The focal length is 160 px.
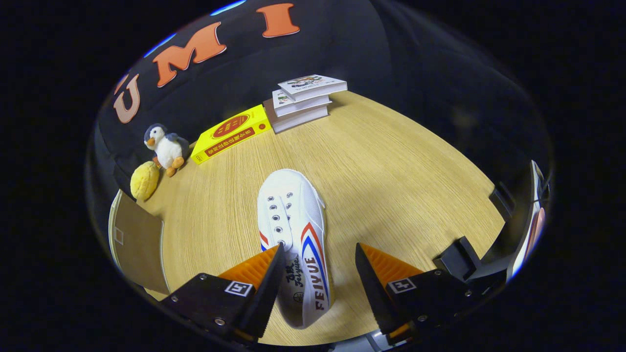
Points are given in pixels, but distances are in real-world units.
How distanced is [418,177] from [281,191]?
0.704ft

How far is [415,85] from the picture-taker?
0.53m

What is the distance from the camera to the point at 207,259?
0.19 meters

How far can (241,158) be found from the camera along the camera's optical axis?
13.80 inches

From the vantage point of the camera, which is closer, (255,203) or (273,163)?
(255,203)

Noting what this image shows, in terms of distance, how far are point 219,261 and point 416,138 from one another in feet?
1.51

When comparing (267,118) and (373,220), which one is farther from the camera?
(267,118)

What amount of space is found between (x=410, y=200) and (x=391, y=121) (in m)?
0.26

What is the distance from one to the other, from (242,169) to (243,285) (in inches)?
11.69

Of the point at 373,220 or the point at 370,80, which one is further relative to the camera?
the point at 370,80

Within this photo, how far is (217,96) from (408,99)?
3.012 feet

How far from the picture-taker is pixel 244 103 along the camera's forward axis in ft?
1.86

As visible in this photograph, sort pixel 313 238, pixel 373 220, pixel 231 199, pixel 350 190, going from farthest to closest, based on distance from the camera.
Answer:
pixel 231 199
pixel 350 190
pixel 373 220
pixel 313 238

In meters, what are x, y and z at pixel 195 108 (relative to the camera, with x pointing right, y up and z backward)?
(-0.544, 0.379, -0.482)

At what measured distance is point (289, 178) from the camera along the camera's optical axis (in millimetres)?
201

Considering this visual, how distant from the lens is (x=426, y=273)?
2.57 inches

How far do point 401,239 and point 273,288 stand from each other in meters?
0.16

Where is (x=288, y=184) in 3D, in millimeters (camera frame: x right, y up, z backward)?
(-37, -2, -196)

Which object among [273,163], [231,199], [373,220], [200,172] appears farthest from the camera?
[200,172]

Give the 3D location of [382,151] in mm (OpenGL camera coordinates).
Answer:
(123, 68, -284)

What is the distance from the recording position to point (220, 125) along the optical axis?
0.45 metres

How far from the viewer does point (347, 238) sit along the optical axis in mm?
187

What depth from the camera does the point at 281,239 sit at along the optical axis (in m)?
0.15
